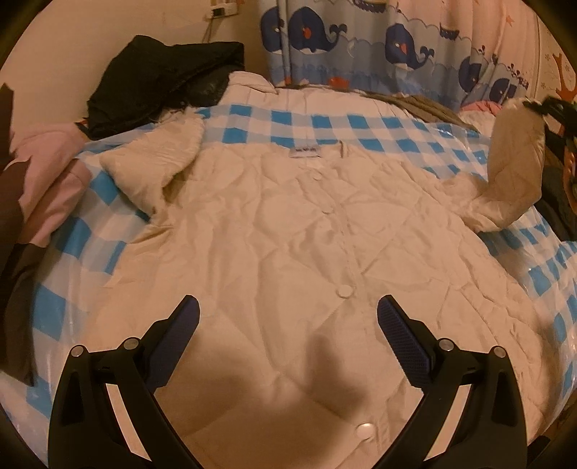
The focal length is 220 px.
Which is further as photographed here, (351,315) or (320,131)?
(320,131)

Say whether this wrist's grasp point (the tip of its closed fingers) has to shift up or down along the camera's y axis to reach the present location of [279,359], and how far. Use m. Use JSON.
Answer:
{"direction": "down", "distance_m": 0.063}

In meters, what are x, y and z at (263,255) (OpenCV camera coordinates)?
(-0.024, 0.021, 0.235)

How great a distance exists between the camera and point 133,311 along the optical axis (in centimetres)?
17.4

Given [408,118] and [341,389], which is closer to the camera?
[341,389]

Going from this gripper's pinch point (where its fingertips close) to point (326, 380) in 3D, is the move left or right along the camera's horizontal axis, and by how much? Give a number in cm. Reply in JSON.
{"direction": "right", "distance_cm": 3.1}

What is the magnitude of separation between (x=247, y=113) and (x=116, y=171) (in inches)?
14.27

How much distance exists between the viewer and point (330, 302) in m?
0.19

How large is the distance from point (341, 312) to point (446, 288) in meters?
0.13

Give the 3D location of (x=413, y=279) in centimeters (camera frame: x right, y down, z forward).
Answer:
(13.7, 4.7, 20.9)

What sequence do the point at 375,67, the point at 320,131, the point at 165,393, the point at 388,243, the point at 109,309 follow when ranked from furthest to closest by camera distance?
the point at 375,67
the point at 320,131
the point at 388,243
the point at 109,309
the point at 165,393

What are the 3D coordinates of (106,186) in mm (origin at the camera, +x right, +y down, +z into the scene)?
(-292, -81, 269)

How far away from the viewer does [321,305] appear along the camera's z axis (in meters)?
0.19

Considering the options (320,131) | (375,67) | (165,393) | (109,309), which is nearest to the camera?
(165,393)

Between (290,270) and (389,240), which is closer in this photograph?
(290,270)

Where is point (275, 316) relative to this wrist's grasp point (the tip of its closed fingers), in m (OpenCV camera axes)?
(-0.009, 0.035, 0.055)

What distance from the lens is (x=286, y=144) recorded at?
47.9 cm

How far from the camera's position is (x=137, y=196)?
0.25 metres

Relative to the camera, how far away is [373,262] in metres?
0.23

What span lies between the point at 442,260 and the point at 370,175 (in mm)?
208

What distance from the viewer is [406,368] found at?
0.234ft

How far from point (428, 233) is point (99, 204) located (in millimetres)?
486

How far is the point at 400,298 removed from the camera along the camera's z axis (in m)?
0.19

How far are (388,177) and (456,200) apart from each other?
0.469 feet

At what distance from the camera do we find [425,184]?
1.167ft

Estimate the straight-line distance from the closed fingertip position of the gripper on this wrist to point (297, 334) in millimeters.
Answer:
64

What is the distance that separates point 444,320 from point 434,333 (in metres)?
0.02
